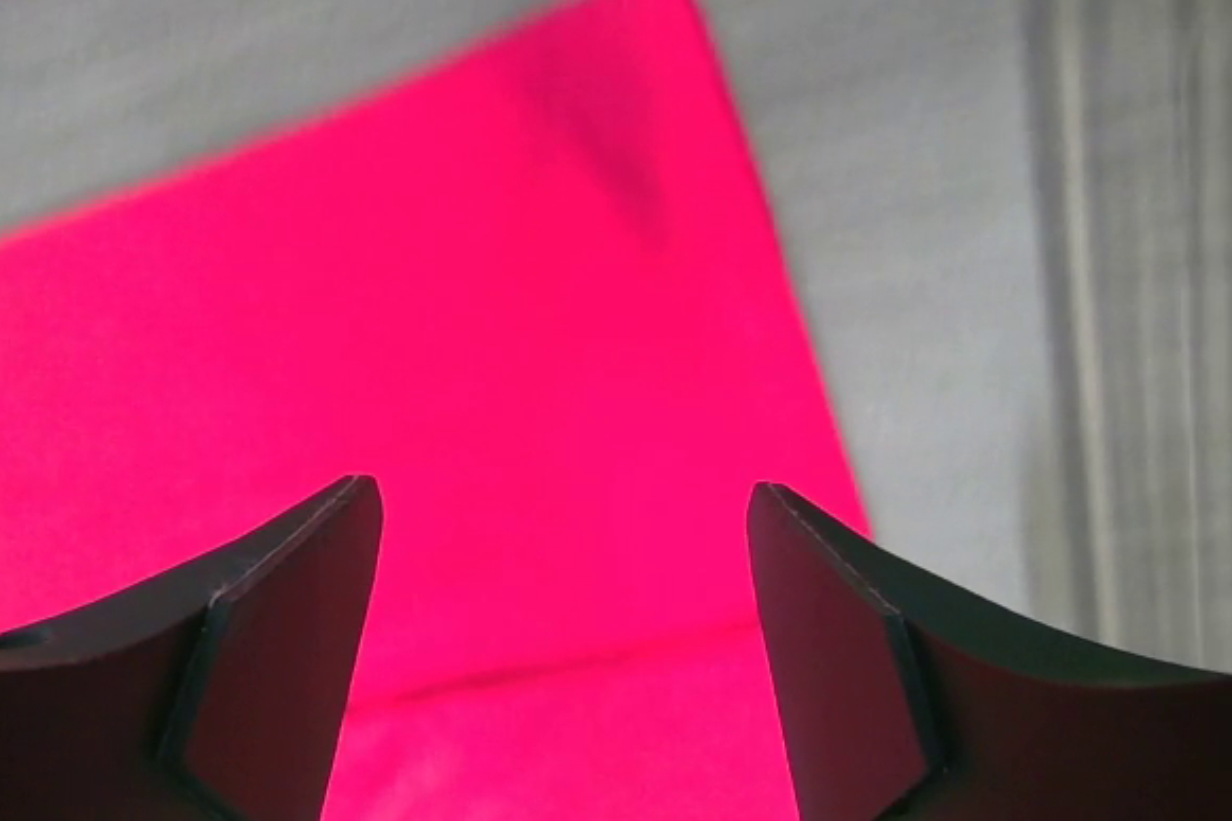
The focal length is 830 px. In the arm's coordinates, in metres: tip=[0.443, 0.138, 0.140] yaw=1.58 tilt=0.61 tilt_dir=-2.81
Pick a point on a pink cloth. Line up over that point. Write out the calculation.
Pink cloth: pixel (493, 287)
Where the gripper would land: (646, 347)
Error right in the image ≈ -0.049 m
Error up in the image ≈ 0.017 m
Image right, in the arm's axes = (cos(yaw), sin(yaw)) = (cos(1.58), sin(1.58)) = (-0.009, 1.000)
Image up, in the arm's axes = (-sin(yaw), cos(yaw)) = (-1.000, -0.009)
Move = error right * image right + error up * image up = -0.049 * (-0.009, 1.000) + 0.017 * (-1.000, -0.009) = (-0.017, -0.049) m
New position = tip + move = (0.443, 0.138) + (-0.017, -0.049) = (0.426, 0.089) m
Distance to move = sqrt((-0.017)^2 + (-0.049)^2) = 0.052 m
Already lined up (within 0.02 m)? 0.052 >= 0.02, so no
